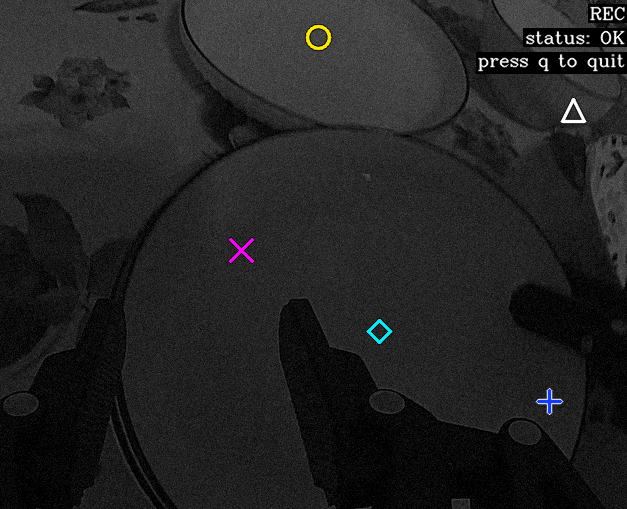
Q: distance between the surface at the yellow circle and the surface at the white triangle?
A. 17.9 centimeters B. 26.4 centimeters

A

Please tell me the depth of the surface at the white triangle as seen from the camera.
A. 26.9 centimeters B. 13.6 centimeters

A

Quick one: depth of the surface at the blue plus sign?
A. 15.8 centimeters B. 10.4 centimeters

A

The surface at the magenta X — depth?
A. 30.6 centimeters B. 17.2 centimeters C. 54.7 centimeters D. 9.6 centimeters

B

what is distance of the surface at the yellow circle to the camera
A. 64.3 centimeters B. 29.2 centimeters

B

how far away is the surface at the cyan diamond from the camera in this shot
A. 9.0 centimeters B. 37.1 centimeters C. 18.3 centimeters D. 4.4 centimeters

C

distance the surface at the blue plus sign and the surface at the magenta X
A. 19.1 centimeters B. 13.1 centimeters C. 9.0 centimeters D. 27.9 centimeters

B

